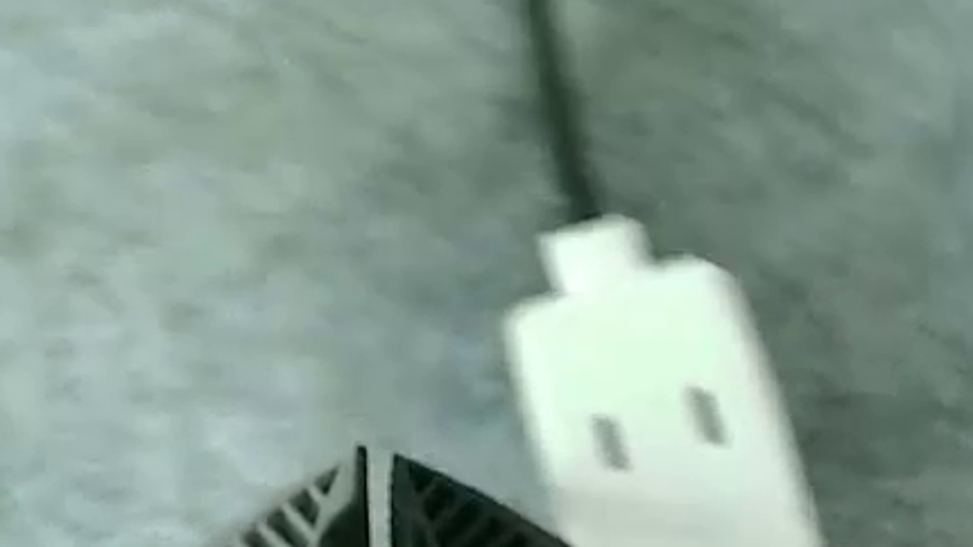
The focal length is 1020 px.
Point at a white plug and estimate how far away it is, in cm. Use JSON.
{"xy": [657, 428], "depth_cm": 12.0}
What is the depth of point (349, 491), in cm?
11.6
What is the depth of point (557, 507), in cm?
12.3
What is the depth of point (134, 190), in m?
0.148
